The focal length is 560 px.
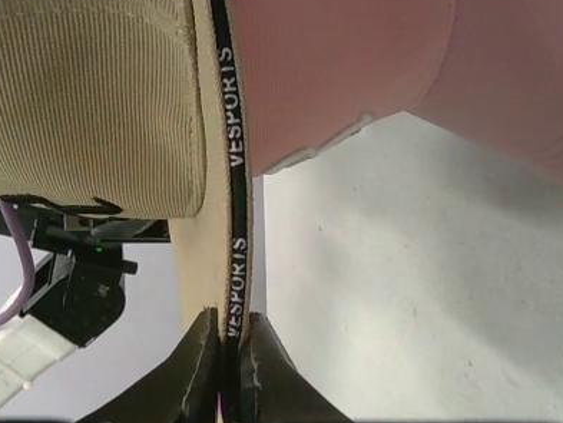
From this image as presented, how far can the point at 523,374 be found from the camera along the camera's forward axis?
26.8 cm

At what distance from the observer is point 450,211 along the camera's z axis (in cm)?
32.3

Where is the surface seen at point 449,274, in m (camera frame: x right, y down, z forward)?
(0.098, 0.037, 0.329)

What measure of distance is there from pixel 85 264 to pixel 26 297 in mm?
62

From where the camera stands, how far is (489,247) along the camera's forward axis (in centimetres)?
29.1

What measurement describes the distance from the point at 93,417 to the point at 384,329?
1.208ft

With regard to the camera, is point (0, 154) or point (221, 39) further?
point (0, 154)

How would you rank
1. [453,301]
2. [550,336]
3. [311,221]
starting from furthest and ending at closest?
1. [311,221]
2. [453,301]
3. [550,336]

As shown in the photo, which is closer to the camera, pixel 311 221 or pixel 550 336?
pixel 550 336

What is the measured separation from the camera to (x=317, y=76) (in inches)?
6.18

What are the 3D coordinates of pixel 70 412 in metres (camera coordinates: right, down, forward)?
(-0.339, 0.322, 0.861)

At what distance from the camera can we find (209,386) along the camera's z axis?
3.56 inches

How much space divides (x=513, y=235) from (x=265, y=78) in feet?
0.567

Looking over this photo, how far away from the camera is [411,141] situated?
36.2 cm

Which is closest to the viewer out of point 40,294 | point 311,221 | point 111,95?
point 111,95

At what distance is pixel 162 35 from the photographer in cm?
12.3

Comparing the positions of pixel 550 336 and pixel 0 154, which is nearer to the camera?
pixel 0 154

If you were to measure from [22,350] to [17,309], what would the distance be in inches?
1.46

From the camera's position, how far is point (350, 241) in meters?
0.479

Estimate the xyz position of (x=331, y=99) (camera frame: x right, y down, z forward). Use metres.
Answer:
(0.014, -0.032, 0.166)

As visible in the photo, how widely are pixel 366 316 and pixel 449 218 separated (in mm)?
159

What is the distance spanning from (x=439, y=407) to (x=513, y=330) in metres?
0.101

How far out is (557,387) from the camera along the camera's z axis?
0.246 metres
